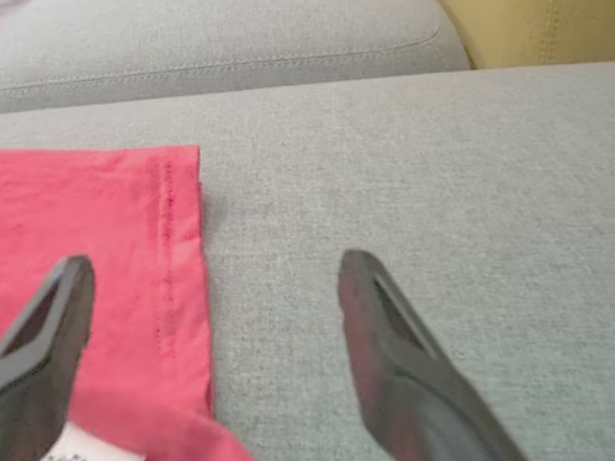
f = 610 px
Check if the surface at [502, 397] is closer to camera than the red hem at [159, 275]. Yes.
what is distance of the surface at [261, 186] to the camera About 278 millimeters.
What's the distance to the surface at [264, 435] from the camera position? 174 millimeters, roughly.
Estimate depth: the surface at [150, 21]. 617 millimeters, roughly.
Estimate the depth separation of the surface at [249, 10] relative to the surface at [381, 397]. Around 535 millimeters deeper.
